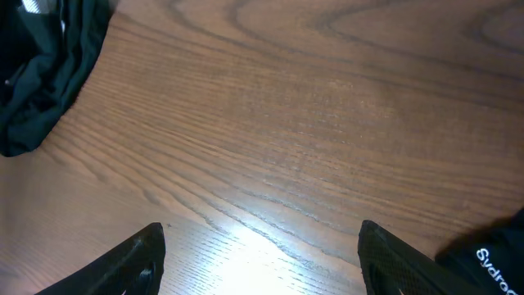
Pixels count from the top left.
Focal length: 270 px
The fingertips would come level with the dark fabric at x=47, y=57 after a forward move of 31 cm.
For the fingers to line up with the dark fabric at x=47, y=57, the hand should shift 30 cm to the left.
